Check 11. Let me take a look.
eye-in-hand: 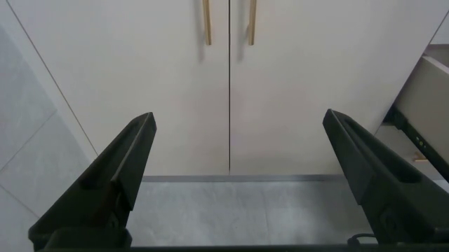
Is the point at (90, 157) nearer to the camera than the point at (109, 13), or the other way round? The point at (109, 13)
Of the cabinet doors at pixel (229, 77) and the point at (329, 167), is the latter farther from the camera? Yep
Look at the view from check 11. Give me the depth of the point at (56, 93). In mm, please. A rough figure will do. Around 535 millimetres
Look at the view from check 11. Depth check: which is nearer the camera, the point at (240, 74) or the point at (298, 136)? The point at (240, 74)
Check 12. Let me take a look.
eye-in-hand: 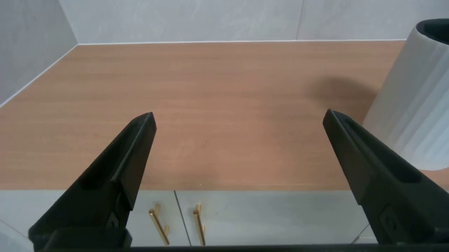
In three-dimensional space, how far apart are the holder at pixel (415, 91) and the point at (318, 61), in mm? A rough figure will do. Around 392 millimetres
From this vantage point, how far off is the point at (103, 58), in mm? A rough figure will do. Around 727 millimetres
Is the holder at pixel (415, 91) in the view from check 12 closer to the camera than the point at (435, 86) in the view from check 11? Yep
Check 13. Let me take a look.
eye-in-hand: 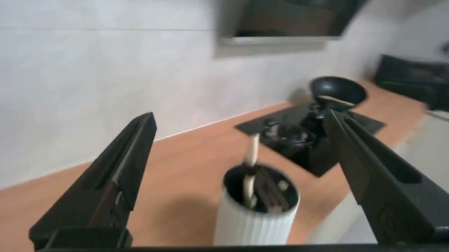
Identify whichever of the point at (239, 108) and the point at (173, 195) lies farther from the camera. The point at (239, 108)
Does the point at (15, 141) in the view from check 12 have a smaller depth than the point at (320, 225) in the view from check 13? Yep
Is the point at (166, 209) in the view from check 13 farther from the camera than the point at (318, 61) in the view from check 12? Nope
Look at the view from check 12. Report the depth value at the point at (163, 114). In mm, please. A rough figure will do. Around 509 millimetres
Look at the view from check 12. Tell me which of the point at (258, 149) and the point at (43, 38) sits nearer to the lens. The point at (258, 149)
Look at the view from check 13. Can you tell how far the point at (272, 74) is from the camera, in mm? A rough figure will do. Around 1217 millimetres
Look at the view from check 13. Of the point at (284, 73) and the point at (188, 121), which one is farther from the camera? The point at (284, 73)
